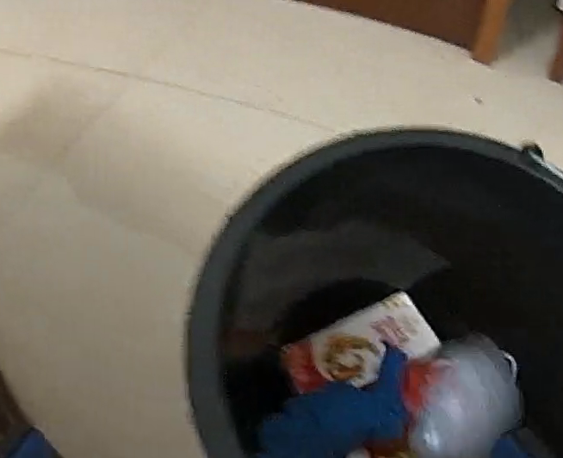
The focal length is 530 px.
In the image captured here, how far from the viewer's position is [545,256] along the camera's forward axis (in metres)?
0.297

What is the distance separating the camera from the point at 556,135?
25.30 inches

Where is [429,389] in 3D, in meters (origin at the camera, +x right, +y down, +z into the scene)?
(0.098, 0.104, 0.325)

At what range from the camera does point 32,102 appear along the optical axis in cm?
68.2

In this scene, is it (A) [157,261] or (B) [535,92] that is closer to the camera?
(A) [157,261]

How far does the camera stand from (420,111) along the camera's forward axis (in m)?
0.657

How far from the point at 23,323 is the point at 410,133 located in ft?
1.347

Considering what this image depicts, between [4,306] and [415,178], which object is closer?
[415,178]

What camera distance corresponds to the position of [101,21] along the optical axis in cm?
80.0

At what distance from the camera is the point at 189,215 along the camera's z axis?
55.5 cm

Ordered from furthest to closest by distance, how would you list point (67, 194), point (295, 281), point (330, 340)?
1. point (67, 194)
2. point (330, 340)
3. point (295, 281)

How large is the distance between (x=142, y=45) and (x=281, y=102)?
0.840 ft

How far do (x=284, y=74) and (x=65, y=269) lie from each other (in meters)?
0.385

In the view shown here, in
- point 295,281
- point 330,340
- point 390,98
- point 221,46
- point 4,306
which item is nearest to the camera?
point 295,281

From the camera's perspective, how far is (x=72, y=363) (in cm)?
45.5

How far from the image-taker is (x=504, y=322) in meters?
0.355

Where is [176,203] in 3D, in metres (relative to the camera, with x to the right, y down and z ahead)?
(-0.114, -0.028, 0.565)

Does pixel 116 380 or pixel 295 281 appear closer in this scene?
pixel 295 281

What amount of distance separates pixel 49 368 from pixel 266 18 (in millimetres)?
604

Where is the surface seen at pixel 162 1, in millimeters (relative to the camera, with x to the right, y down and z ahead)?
(-200, -396, 832)

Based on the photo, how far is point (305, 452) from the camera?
298 millimetres

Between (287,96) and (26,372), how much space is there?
454 millimetres

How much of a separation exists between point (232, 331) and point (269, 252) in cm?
4.9
